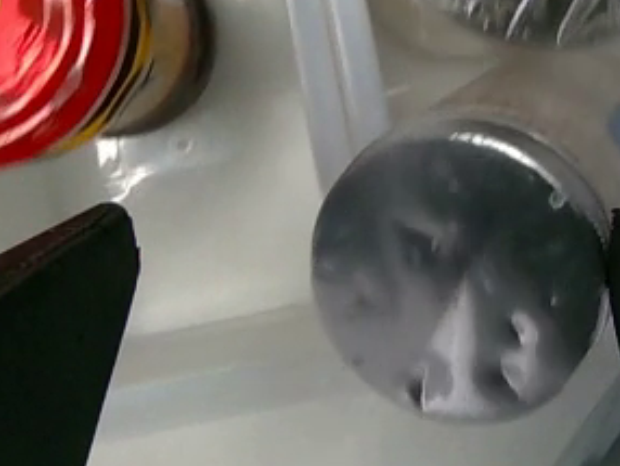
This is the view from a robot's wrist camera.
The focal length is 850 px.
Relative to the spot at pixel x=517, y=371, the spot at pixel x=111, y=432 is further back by 14.6cm.
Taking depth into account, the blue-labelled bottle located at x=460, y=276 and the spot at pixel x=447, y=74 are 16.2cm apart.
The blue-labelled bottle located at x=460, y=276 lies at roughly 14.3cm from the camera.
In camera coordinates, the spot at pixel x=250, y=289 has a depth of 31.1cm.
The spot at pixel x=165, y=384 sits 28.1cm from the camera.
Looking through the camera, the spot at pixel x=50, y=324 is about 12.2cm away.
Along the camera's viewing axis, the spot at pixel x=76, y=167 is 30.5cm out.
